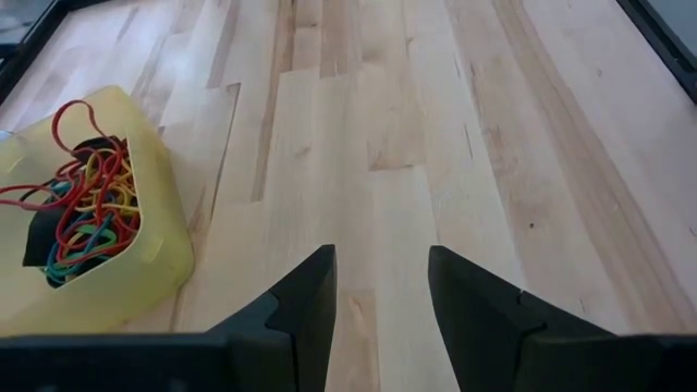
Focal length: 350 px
<question>Sideways distance, fingertips to the shallow yellow plastic bin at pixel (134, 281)? Use a full sentence.</question>
<answer>Measured sideways from the fingers, the position of the shallow yellow plastic bin is 148 mm left.</answer>
<question>Please report the distance between the lens and the shallow yellow plastic bin. Use a full sentence.</question>
<answer>The range from the camera to the shallow yellow plastic bin is 222 mm.</answer>
<question>End effector frame, image vertical: up or down toward the shallow yellow plastic bin? Use a full sentence.</question>
<answer>Judging by the wrist camera, the tool tip reaches alignment with the shallow yellow plastic bin by moving down.</answer>
